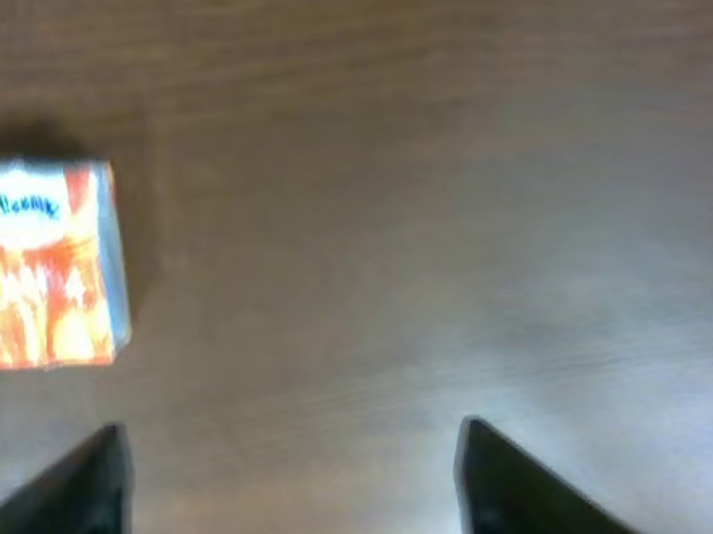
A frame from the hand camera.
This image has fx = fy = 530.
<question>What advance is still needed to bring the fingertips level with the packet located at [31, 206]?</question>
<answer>Approximately 4.0 inches.</answer>
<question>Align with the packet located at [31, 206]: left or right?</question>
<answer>Left.</answer>
